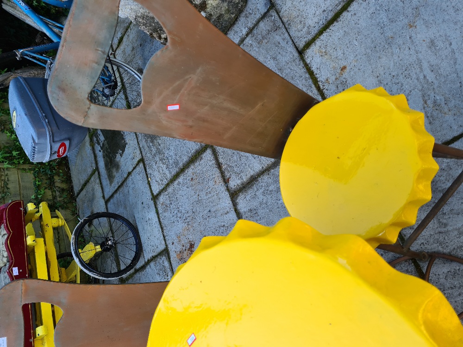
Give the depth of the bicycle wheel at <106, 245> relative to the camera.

330cm.

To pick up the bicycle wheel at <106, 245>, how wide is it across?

51cm.

